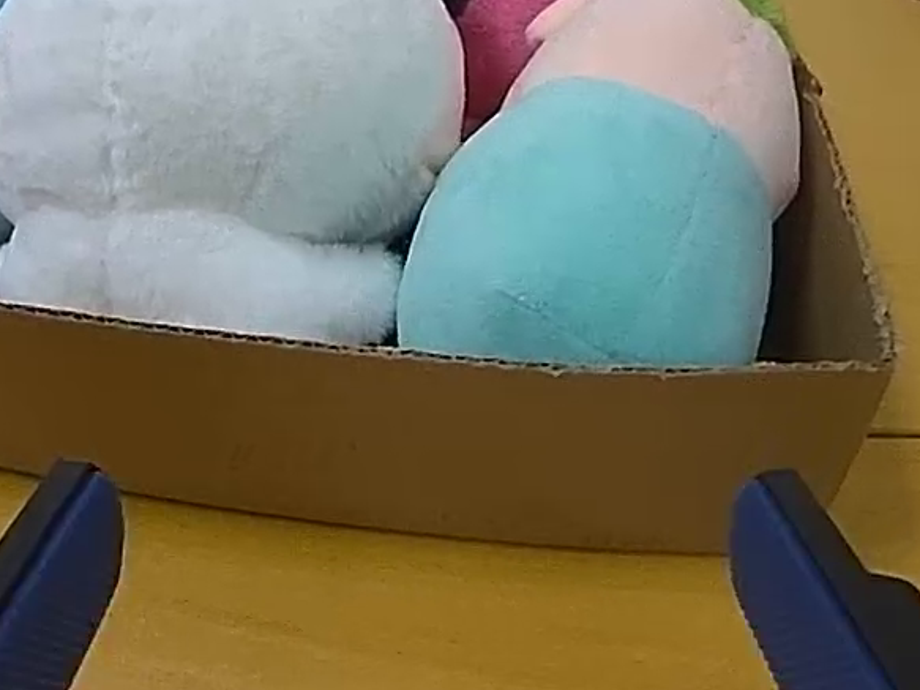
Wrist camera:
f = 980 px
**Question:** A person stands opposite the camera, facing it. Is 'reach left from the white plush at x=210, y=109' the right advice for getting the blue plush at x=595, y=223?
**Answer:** Yes.

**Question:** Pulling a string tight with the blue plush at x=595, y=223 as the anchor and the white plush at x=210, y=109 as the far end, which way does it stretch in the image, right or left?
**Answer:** Left.

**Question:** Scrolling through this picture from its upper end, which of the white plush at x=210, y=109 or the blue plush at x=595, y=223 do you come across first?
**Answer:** The white plush.

